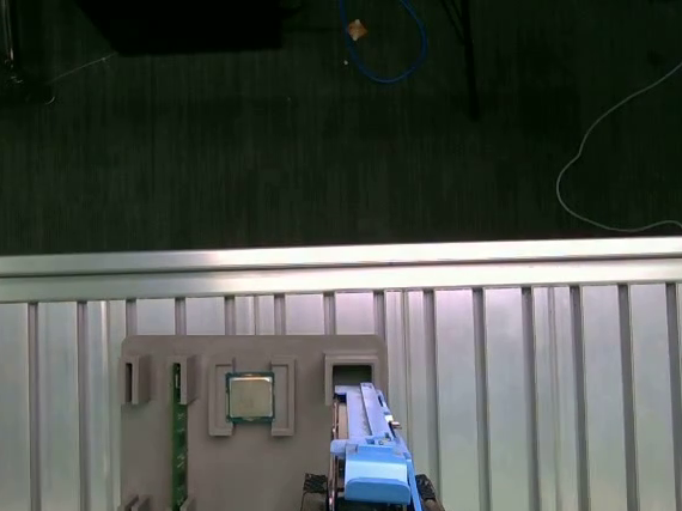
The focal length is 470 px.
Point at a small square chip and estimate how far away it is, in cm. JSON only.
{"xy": [250, 395], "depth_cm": 35.5}
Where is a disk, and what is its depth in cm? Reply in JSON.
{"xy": [366, 461], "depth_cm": 13.7}
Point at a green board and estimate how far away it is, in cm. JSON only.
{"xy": [178, 443], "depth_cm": 35.0}
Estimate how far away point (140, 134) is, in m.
1.181
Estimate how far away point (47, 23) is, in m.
1.185
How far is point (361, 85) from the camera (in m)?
1.199
